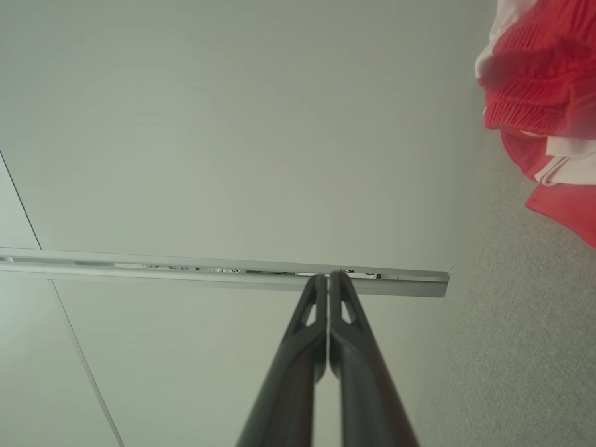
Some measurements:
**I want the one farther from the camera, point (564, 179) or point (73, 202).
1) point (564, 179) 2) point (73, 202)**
2)

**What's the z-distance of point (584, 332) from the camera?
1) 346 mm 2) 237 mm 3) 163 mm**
3)

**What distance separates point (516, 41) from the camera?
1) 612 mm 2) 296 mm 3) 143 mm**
3)

